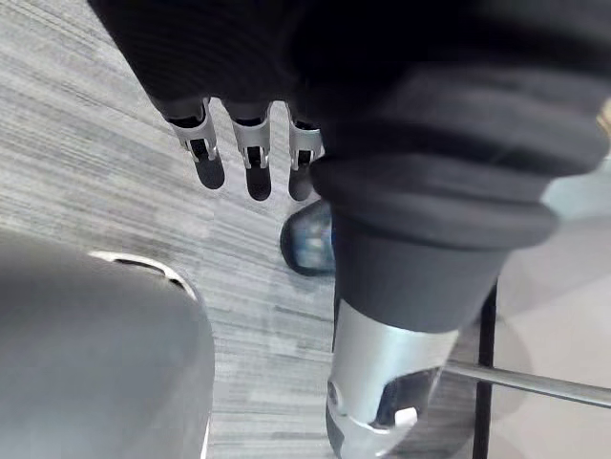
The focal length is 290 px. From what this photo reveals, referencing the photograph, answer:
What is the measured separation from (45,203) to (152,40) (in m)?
0.56

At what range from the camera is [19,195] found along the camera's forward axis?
0.44 meters

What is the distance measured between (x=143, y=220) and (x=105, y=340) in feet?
1.46

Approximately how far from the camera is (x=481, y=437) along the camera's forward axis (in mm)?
1024

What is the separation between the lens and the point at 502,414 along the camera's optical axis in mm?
1005

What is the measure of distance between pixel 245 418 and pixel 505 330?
98.4 cm

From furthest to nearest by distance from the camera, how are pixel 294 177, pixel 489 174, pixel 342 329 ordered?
1. pixel 294 177
2. pixel 342 329
3. pixel 489 174

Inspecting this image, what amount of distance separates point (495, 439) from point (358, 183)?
1.33 m

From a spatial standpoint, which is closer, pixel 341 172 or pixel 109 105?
pixel 341 172

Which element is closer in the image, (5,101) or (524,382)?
(5,101)

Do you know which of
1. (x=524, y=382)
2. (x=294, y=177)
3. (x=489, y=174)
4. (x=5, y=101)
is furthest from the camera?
(x=524, y=382)

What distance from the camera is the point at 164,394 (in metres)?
0.17

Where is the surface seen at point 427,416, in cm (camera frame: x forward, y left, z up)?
(90.6, -35.7, -56.1)

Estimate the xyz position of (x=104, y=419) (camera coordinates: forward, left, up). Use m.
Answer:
(0.135, 0.098, -0.086)

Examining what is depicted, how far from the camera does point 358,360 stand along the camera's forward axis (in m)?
0.10

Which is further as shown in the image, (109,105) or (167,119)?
(109,105)

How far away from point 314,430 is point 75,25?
95.6 cm

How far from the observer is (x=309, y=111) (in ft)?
0.20

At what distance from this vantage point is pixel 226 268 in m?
0.61

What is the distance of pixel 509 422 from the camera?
98.3cm

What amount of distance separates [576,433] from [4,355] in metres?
1.27

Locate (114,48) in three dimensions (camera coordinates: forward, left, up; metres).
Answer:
(0.529, 0.365, 0.346)

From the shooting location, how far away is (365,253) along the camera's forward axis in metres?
0.07
